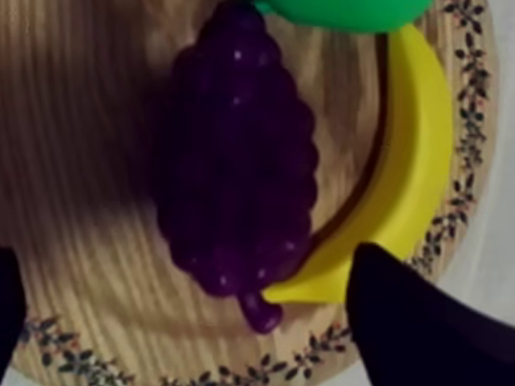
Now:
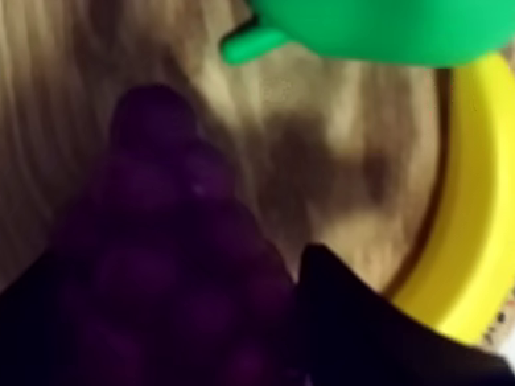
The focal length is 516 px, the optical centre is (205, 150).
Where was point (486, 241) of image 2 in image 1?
[409, 161]
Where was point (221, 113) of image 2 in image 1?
hidden
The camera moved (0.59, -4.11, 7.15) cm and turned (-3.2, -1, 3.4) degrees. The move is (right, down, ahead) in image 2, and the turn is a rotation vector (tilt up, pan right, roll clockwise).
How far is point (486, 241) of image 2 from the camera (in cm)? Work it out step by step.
Same point in image 1: (409, 161)
Lens distortion: too large to triangulate
Depth ≈ 14.3 cm
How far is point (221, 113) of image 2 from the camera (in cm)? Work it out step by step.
Same point in image 1: hidden, so can't triangulate
Depth ≈ 14.4 cm
